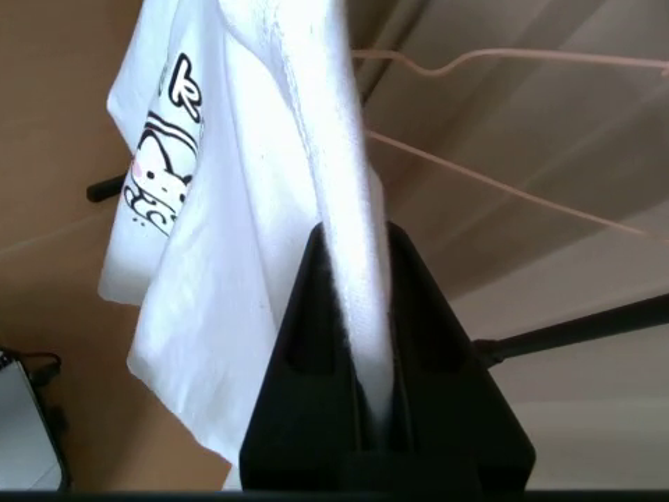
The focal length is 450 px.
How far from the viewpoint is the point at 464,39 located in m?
0.631

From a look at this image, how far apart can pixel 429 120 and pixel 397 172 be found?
162 millimetres

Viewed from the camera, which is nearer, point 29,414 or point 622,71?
point 622,71

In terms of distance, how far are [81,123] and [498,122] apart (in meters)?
1.049

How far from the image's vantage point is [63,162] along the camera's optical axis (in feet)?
3.674

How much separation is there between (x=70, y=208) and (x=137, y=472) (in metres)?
0.646

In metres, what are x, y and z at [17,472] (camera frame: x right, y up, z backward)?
(-0.535, -0.373, -0.739)

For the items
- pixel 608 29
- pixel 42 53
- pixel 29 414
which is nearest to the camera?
pixel 608 29

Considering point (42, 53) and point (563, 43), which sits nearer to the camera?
point (563, 43)

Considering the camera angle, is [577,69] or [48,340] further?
[48,340]

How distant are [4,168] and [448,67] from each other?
105.2 centimetres

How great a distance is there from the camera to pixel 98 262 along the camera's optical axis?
1.091 meters

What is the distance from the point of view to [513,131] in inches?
26.02

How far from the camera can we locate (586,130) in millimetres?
576

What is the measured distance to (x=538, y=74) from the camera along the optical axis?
0.583 meters

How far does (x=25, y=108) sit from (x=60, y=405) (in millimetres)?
750

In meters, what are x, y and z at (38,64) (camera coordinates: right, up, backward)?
(-0.793, 0.499, -1.171)

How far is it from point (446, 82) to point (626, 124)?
0.866 feet

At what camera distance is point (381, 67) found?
2.577ft

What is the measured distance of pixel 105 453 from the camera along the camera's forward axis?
3.206ft

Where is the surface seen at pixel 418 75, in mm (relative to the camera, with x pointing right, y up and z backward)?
(136, 284, -733)

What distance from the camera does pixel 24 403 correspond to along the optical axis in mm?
770

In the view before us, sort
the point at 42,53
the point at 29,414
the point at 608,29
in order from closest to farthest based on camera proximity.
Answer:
the point at 608,29
the point at 29,414
the point at 42,53
